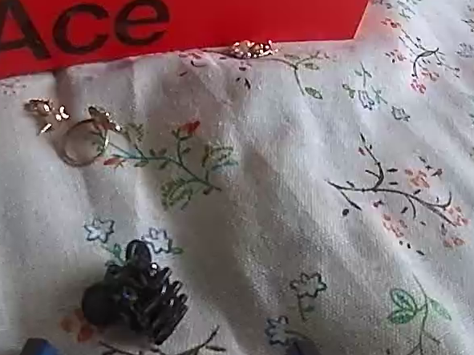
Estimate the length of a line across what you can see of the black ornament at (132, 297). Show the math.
Physical span ≈ 2.2 cm
Endpoints: (105, 271), (170, 333)
Span in pixels = √((170 - 105)² + (333 - 271)²) = 90 px
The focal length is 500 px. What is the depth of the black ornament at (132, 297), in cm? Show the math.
Distance from the camera = focal length × physical span / span in pixels = 500 × 2.2 / 90 = 12.2 cm
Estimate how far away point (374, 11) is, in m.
0.23
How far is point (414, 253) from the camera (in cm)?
14.1
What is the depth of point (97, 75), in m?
0.17
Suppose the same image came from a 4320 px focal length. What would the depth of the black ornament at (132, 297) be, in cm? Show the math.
Distance from the camera = focal length × physical span / span in pixels = 4320 × 2.2 / 90 = 105.6 cm
